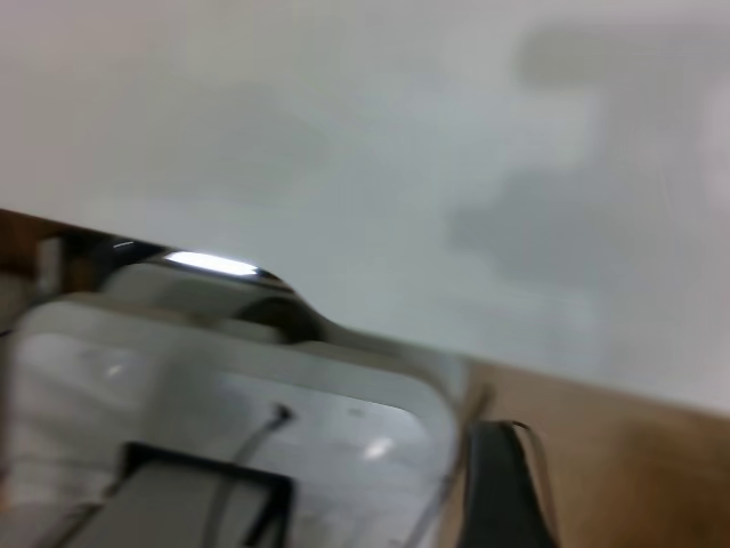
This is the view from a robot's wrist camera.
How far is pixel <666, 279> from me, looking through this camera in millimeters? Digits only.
366
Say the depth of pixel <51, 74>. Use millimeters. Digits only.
400
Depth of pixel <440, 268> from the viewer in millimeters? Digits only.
386
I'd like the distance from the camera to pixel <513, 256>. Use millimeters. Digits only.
377
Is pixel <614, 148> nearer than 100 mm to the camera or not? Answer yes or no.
No.
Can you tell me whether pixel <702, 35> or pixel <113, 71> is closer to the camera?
pixel <702, 35>
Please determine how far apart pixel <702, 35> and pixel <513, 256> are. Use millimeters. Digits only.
137
